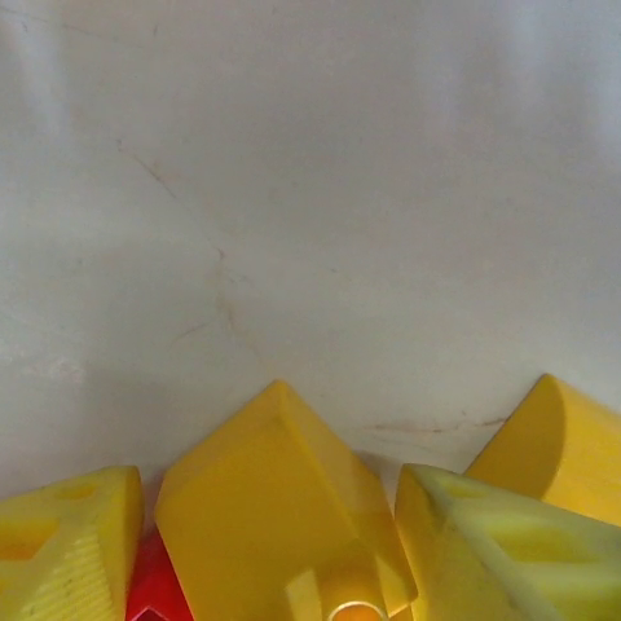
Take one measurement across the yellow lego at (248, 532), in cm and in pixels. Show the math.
Real span ~ 4.2 cm
Endpoints: (171, 562), (381, 482)
Span in the image = sqrt((381 - 171)**2 + (562 - 482)**2) = 225 px
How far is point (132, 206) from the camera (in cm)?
8.7
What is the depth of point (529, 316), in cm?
9.3
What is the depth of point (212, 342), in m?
0.095
